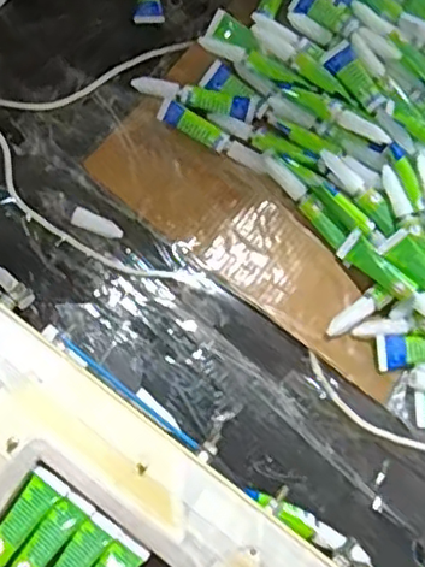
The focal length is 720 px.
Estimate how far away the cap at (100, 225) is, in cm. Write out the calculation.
Edges: (72, 213), (122, 237)
Actual size ~ 3.4 cm
Size in the image = sqrt((122 - 72)**2 + (237 - 213)**2) = 55 px
Distance = focal length * actual size / size in the image = 720 * 3.4 / 55 = 44.5 cm
